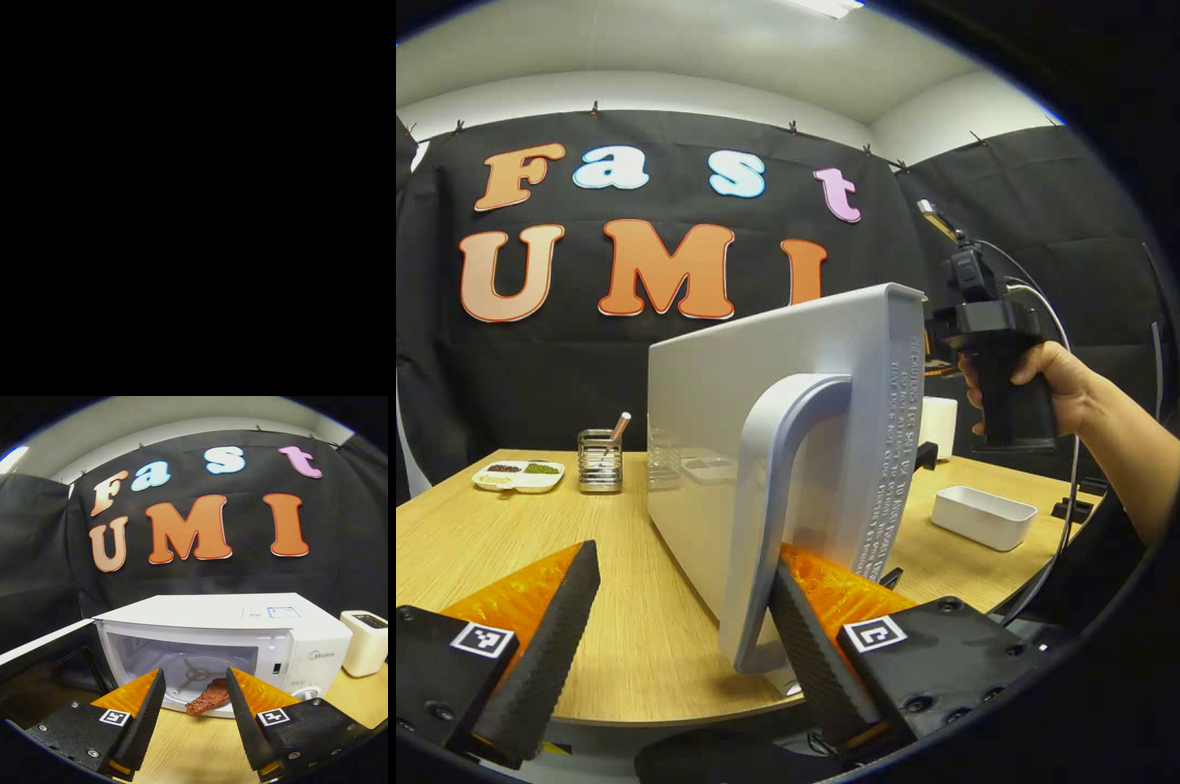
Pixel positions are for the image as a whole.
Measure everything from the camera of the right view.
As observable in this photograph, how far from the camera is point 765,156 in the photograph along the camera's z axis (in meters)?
1.007

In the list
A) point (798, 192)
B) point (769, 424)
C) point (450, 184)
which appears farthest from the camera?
point (798, 192)

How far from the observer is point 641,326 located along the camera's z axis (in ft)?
2.784

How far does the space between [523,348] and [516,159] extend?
74.7cm

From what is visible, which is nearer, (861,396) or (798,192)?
(861,396)

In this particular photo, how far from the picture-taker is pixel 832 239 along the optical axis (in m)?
1.140

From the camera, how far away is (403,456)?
0.501 metres

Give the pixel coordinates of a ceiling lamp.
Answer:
[831, 7]

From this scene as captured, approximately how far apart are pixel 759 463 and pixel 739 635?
0.285ft

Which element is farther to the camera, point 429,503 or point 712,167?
point 712,167

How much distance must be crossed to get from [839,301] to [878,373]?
38 millimetres

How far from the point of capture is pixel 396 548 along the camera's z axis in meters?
0.141

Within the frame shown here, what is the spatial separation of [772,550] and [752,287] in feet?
3.214

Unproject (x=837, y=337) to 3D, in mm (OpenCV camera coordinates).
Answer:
(20, -24, 138)

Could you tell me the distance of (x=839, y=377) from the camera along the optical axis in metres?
0.128

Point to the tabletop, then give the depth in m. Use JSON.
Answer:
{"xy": [482, 533], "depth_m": 0.251}

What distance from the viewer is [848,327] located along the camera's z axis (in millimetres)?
134

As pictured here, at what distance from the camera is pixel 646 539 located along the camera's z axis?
362 mm

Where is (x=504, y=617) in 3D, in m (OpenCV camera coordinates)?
(-0.073, 0.078, 0.055)
